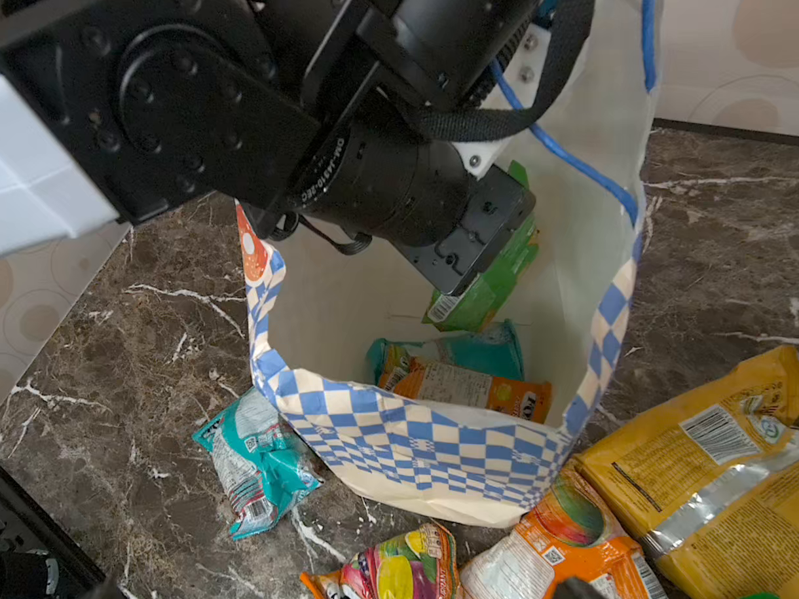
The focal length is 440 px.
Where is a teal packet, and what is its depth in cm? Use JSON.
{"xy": [488, 351], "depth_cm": 43.7}
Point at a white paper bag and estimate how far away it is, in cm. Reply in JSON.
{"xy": [444, 461], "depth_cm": 23.0}
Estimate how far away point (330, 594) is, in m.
0.374
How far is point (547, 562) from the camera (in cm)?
32.9
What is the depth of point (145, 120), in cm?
12.1
